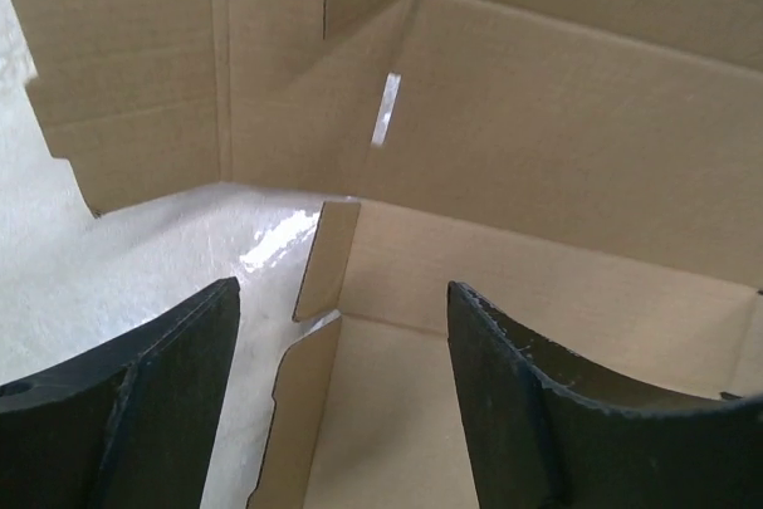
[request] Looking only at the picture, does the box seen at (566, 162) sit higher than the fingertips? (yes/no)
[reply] Yes.
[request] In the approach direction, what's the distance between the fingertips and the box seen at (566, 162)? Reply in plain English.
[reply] Moving straight along its axis, the tool tip reaches the level of the box seen at (566, 162) after 5.5 cm.
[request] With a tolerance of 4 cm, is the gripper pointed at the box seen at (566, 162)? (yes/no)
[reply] no
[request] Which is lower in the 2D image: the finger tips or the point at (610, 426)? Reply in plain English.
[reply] In the 2D image, the point at (610, 426) appears lower than the finger tips.
